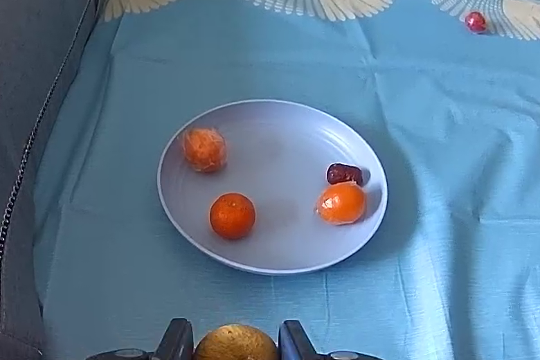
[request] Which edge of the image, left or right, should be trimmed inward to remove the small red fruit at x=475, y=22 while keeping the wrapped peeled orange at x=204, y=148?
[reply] Right.
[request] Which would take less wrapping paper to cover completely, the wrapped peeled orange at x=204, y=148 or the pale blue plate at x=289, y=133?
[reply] The wrapped peeled orange.
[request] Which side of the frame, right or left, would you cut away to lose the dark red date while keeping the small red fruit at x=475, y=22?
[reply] Left.
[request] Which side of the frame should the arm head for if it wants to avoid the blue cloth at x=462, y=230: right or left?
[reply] Left.
